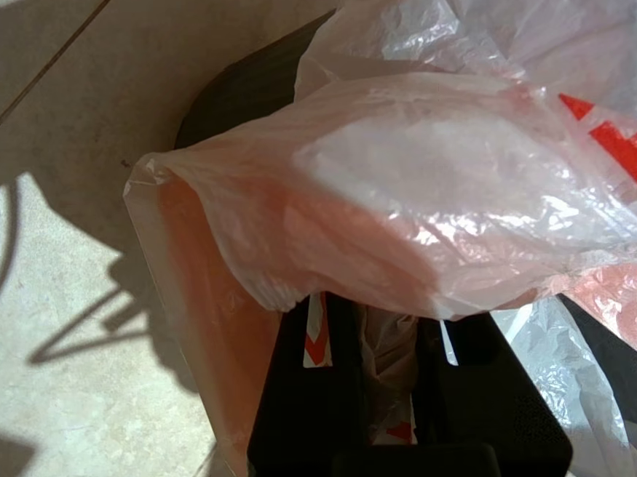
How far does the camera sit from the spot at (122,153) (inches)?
14.0 in.

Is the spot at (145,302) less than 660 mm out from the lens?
Yes.

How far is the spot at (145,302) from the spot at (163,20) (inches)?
8.6 in.

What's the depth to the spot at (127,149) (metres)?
0.357 m.

